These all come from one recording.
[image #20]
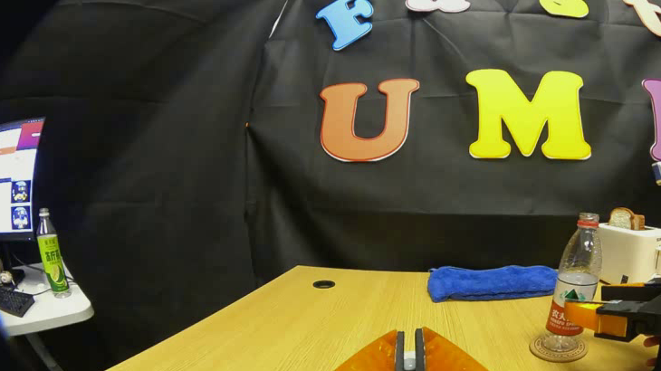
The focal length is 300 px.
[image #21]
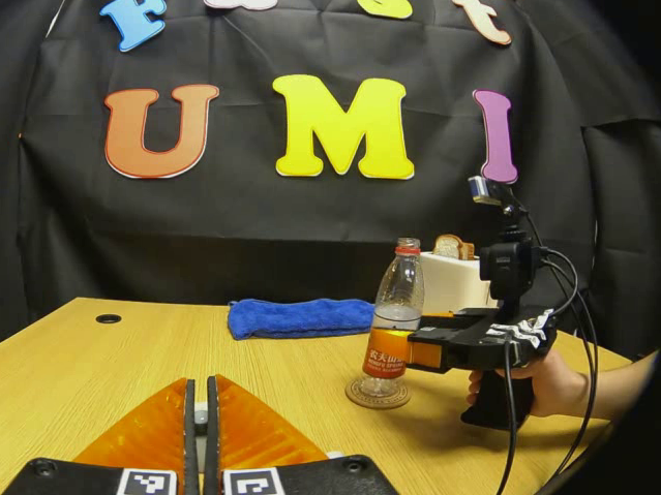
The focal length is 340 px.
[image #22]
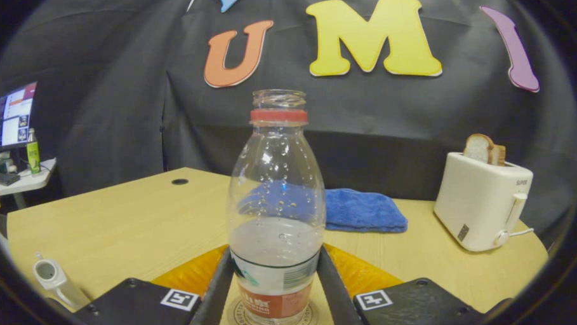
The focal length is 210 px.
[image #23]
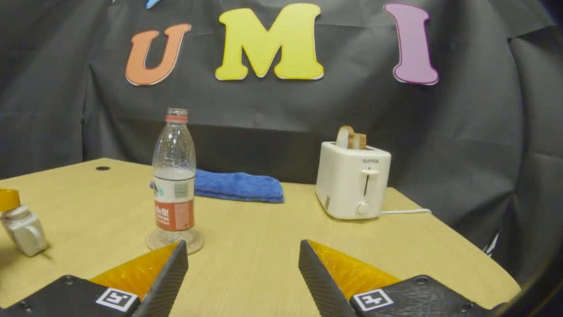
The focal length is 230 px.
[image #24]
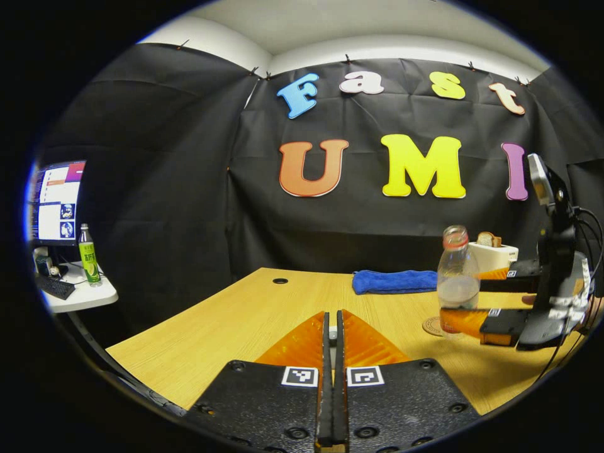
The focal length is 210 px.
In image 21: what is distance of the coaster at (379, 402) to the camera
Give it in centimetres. 36.3 cm
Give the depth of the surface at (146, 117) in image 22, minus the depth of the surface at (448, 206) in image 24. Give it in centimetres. 20.4 cm
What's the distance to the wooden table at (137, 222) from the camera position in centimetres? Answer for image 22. 30.6 cm
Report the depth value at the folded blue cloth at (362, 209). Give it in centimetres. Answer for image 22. 38.0 cm
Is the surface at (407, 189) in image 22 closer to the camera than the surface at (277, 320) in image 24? no
